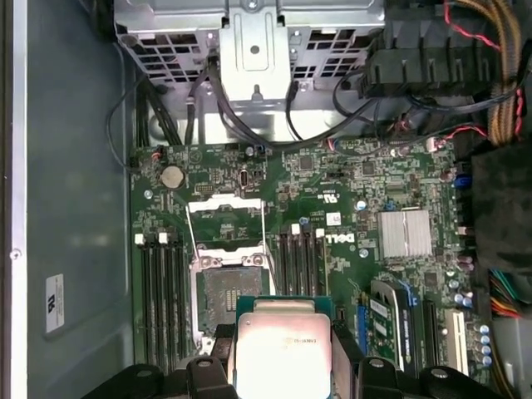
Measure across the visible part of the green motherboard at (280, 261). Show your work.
Real span ≈ 29.7 cm
Edge pixels: (132, 261), (456, 261)
Span in the image = 456 − 132 = 324 px
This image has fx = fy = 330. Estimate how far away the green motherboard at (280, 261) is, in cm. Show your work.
Depth = focal length × real span / span in the image = 330 × 29.7 / 324 = 30.2 cm
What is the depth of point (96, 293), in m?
0.235
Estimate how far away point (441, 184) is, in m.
0.309
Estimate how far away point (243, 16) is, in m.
0.231
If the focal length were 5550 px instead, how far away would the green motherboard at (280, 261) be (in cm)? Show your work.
Depth = focal length × real span / span in the image = 5550 × 29.7 / 324 = 508.8 cm
